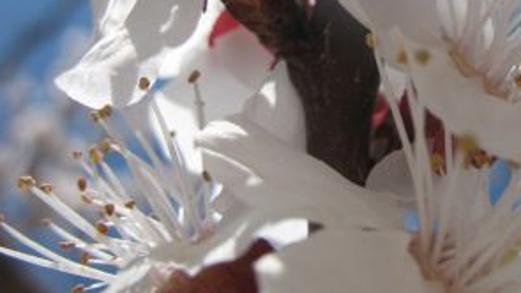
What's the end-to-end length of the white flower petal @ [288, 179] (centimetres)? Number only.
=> 1.1
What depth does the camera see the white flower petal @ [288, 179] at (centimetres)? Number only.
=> 7.0
